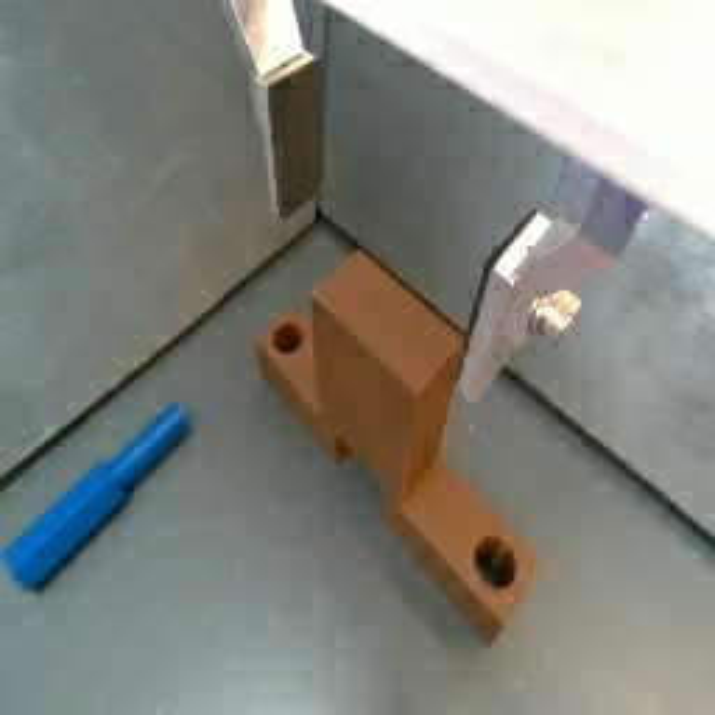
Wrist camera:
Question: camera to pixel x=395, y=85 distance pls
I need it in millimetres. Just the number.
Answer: 329

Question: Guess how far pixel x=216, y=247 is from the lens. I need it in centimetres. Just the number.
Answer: 32.1

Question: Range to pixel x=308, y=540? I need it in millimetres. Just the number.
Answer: 241

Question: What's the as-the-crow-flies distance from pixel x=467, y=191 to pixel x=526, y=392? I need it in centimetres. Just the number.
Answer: 11.1

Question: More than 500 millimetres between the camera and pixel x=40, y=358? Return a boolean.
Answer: false

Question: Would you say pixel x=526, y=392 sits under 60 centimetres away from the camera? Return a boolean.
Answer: true

